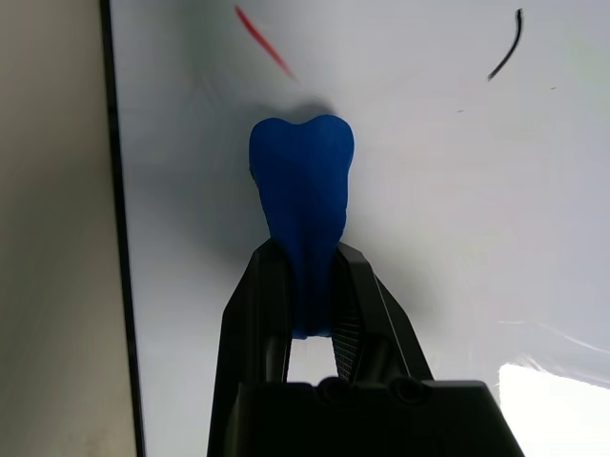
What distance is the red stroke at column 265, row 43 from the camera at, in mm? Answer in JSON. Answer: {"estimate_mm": 132}
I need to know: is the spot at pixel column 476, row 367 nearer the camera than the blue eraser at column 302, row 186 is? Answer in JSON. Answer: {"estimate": false}
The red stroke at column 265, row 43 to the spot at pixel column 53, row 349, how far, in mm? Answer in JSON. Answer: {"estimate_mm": 144}
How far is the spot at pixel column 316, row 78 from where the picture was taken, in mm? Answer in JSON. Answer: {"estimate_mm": 134}
